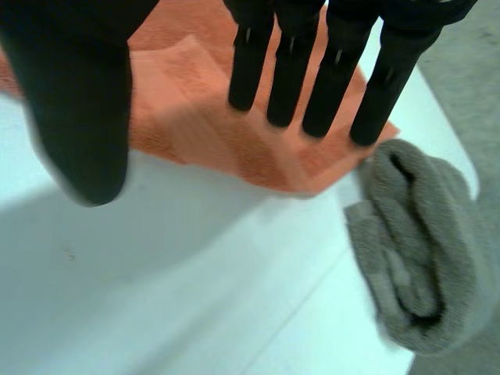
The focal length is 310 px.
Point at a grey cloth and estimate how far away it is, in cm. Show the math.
Pixel: (422, 243)
Edge pixels: (390, 140), (458, 344)
Span in the image = √((458 − 390)² + (344 − 140)²) = 215 px
Physical span ≈ 17.5 cm
Depth = focal length × physical span ÷ span in the image = 310 × 17.5 ÷ 215 = 25.2 cm
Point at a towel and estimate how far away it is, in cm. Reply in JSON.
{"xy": [196, 102], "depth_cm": 24.4}
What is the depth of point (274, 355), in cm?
21.3
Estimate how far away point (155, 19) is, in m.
0.247
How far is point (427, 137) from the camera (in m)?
0.496
